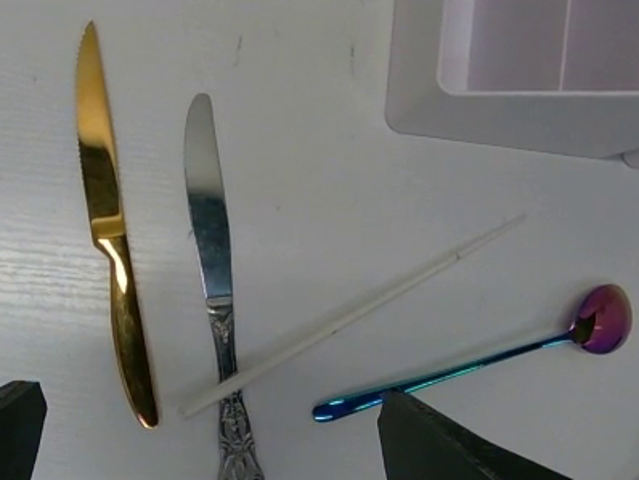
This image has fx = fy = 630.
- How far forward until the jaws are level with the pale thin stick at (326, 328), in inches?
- 5.8 inches
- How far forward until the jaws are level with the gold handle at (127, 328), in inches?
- 5.3 inches
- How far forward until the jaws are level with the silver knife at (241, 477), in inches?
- 3.1 inches
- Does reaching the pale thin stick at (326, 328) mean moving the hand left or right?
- right
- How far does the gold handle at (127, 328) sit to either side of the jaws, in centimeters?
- 5.2 centimeters to the left
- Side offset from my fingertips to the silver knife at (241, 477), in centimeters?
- 1.0 centimeters to the right
